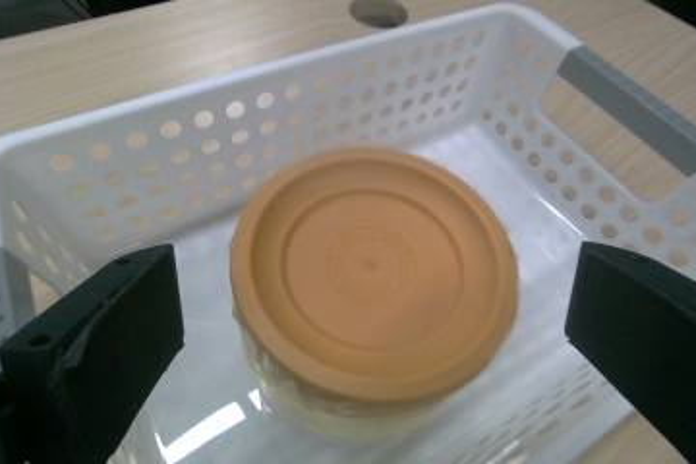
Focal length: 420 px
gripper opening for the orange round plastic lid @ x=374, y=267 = 7.6 centimeters
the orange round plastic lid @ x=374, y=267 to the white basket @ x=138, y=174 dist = 11.5 centimeters
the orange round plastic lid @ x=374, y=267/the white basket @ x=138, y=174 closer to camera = the orange round plastic lid
